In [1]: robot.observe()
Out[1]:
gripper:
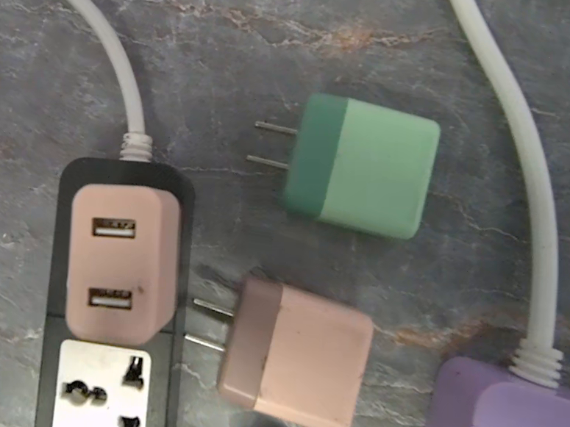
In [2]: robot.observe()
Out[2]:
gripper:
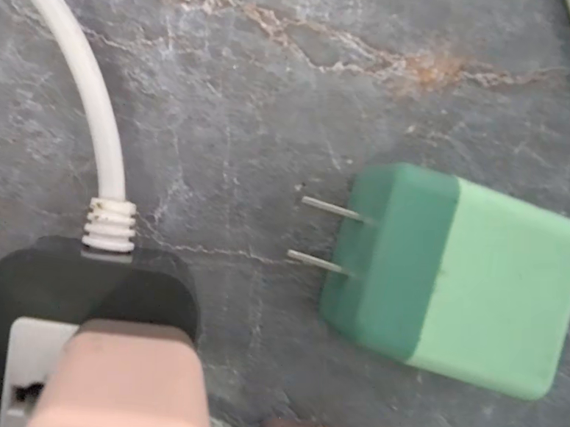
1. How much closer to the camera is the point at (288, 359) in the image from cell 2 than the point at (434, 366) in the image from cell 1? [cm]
6.7 cm
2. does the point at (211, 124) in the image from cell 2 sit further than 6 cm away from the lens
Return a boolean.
true
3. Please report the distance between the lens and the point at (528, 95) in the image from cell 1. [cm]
approx. 22.1 cm
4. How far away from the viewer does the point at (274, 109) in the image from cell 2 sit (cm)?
approx. 14.3 cm
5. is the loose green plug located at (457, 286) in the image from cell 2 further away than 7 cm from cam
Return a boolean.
true
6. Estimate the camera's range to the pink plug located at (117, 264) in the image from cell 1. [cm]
approx. 12.9 cm
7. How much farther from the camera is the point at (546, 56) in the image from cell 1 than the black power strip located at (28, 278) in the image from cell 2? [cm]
12.3 cm
